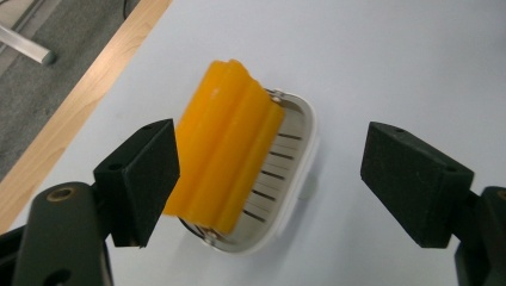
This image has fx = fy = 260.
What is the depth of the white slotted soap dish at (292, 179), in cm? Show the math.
Physical span: about 12.3 cm
Edge pixels: (217, 248), (312, 107)
Span in the image = sqrt((312 - 217)^2 + (248 - 107)^2) = 170 px
Depth = focal length * physical span / span in the image = 260 * 12.3 / 170 = 18.8 cm
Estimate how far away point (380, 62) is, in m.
0.255
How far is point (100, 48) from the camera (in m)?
1.151
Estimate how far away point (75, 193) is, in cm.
6.9
